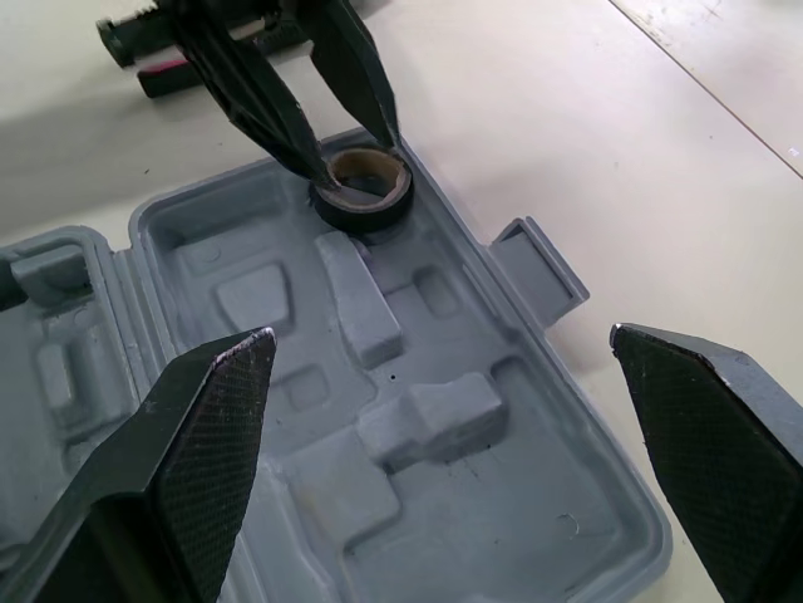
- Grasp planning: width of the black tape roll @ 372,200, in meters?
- It measures about 0.042 m.
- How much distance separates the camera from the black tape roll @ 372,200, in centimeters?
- The depth is 21.1 cm.
